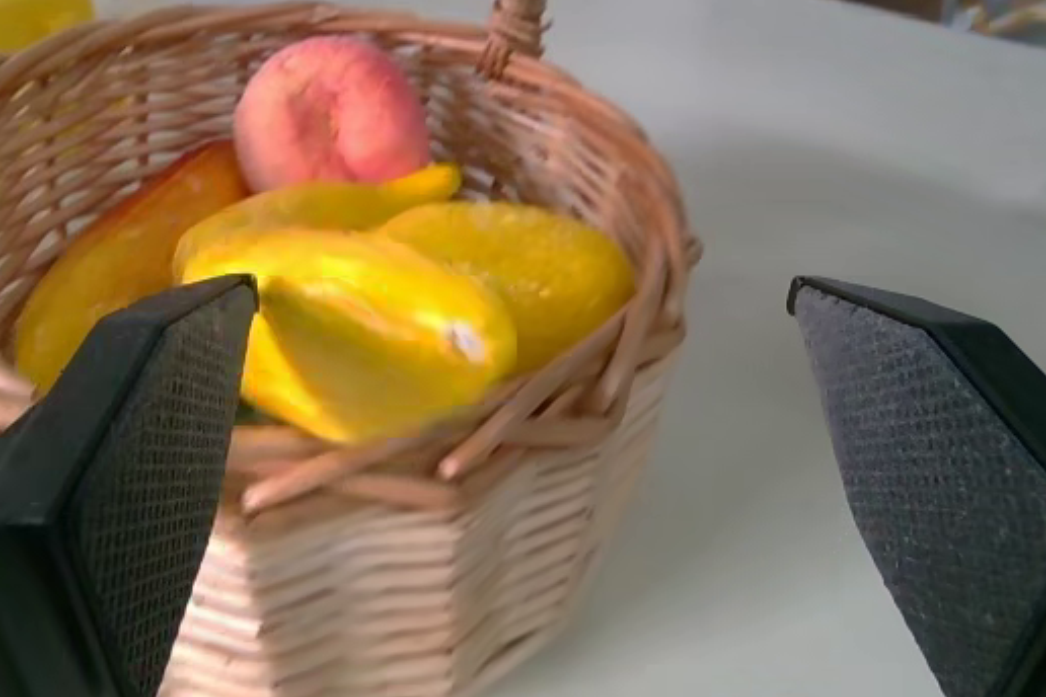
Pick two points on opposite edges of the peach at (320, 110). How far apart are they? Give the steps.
Real size ~ 5.7 cm
Opposite edges: (234, 118), (418, 103)
Apparent size = sqrt((418 - 234)**2 + (118 - 103)**2) = 185 px
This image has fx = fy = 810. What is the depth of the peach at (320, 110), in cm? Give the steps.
Depth = focal length * real size / apparent size = 810 * 5.7 / 185 = 25.0 cm
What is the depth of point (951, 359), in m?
0.071
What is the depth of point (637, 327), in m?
0.158
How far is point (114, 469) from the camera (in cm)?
6.4
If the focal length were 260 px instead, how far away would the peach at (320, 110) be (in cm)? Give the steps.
Depth = focal length * real size / apparent size = 260 * 5.7 / 185 = 8.0 cm
